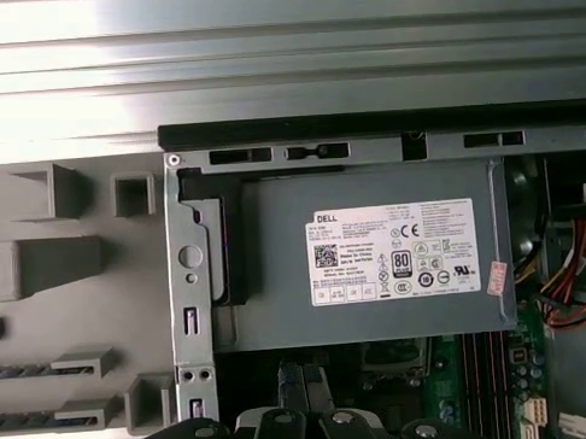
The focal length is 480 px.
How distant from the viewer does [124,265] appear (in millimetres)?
362

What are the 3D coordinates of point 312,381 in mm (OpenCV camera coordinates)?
(6, 49, 146)

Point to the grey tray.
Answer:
[29, 215]

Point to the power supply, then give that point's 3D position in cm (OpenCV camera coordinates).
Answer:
[367, 269], at (3.3, 2.3, 21.9)

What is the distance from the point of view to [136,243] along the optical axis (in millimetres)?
363

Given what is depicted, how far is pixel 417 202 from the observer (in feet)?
0.722

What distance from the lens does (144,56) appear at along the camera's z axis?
0.370 m

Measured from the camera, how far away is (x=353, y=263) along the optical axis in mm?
218

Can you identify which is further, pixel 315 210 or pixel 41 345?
pixel 41 345

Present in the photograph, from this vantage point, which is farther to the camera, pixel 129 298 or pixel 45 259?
pixel 129 298

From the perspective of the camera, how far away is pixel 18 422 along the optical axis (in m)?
0.342

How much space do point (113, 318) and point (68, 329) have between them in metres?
0.036

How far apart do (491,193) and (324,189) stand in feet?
0.252

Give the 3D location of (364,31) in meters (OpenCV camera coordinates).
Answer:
(0.058, -0.151, 0.380)

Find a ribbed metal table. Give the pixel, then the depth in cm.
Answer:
(245,27), 37.5 cm

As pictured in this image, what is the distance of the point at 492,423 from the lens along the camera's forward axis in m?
0.362

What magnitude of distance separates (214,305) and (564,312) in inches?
10.80

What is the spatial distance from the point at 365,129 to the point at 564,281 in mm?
208

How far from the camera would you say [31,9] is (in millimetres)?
364

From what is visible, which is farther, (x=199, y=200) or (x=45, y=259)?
(x=45, y=259)
